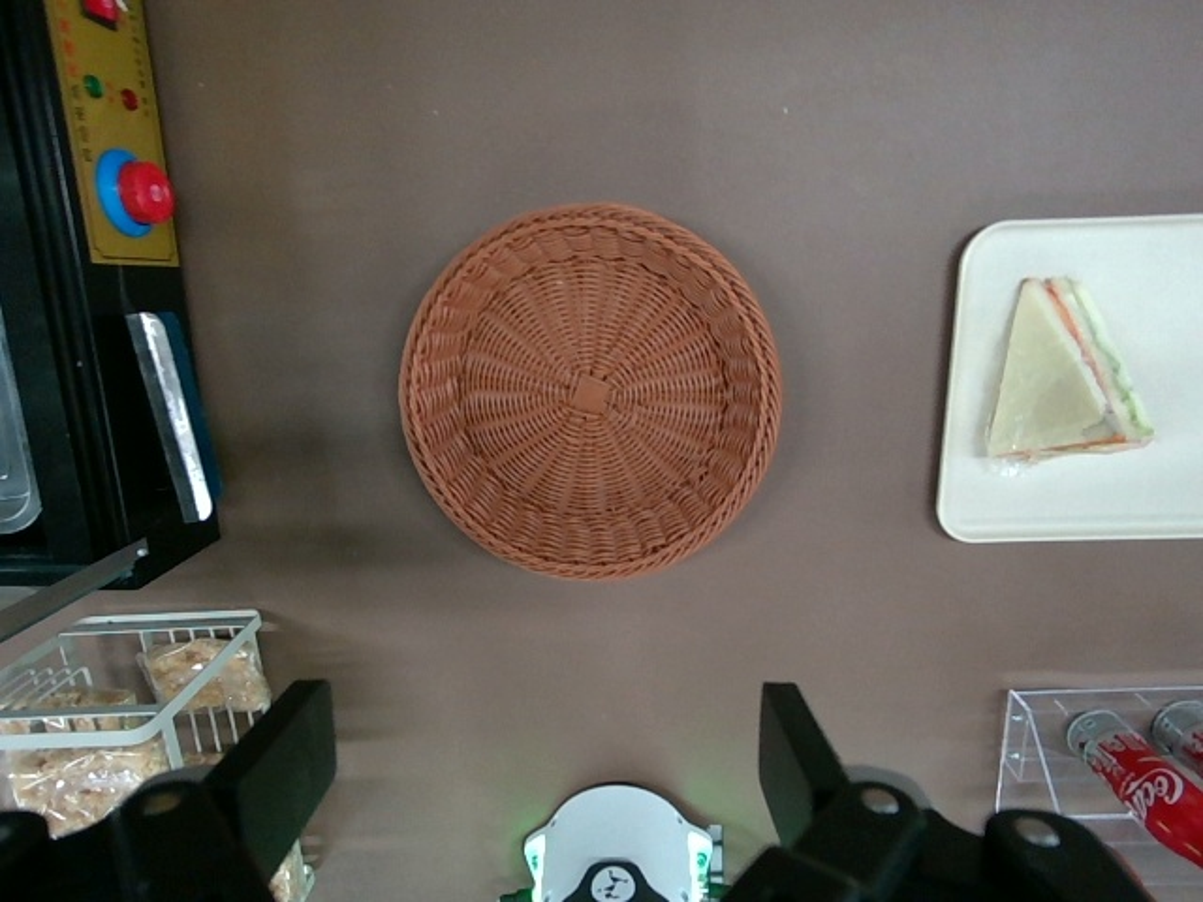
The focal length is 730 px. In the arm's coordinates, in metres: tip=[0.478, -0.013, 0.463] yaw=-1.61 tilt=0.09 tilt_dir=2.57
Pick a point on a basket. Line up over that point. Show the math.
Basket: pixel (591, 367)
Spot straight below the gripper: (613, 391)
Offset right in the image ≈ -0.018 m
Offset up in the image ≈ 0.020 m
Image right, in the arm's axes = (cos(yaw), sin(yaw)) = (cos(-1.61), sin(-1.61)) = (-0.039, -0.999)
Image up, in the arm's axes = (-sin(yaw), cos(yaw)) = (0.999, -0.039)
Move = offset right × image right + offset up × image up = -0.018 × (-0.039, -0.999) + 0.020 × (0.999, -0.039) = (0.021, 0.017) m
Goal = tip + move = (0.478, -0.013) + (0.021, 0.017) = (0.499, 0.004) m
Distance to move = √(0.021² + 0.017²) = 0.027 m
Already lined up (within 0.02 m)? 0.027 ≥ 0.02, so no
